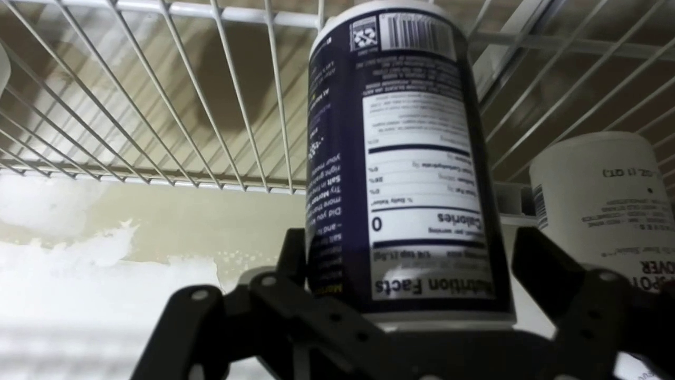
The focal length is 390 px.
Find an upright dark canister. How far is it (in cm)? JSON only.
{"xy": [395, 169], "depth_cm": 13.1}
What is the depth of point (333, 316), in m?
0.090
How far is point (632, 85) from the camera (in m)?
0.227
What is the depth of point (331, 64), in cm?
15.4
